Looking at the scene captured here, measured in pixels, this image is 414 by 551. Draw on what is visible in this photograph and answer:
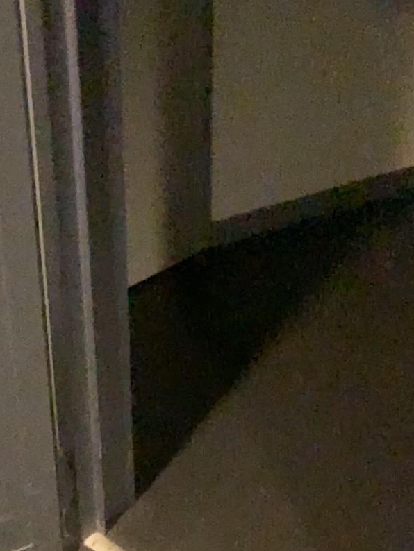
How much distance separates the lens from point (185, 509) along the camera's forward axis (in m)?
2.30

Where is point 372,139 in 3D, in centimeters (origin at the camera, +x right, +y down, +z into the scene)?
(52, -43, 362)

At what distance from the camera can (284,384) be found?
2.71m

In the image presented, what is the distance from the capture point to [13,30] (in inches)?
66.6

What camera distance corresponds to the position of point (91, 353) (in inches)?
81.6

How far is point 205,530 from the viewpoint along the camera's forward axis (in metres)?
2.24

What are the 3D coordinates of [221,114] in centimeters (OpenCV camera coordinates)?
(4, -46, 319)

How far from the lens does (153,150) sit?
310cm

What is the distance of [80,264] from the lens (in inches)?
77.6

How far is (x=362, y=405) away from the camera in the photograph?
8.63 feet

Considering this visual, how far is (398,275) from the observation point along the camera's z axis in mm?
3194

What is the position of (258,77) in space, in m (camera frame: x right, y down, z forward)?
(0.14, -0.57, 3.23)
